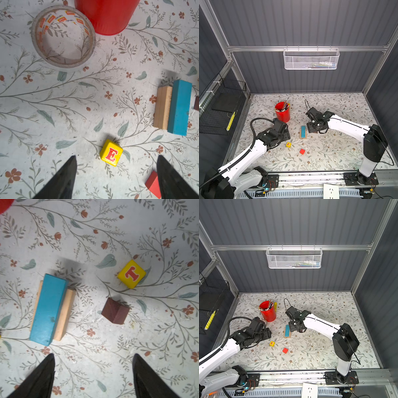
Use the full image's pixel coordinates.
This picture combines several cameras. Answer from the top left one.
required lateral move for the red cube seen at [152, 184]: right
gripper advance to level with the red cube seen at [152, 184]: 6 centimeters
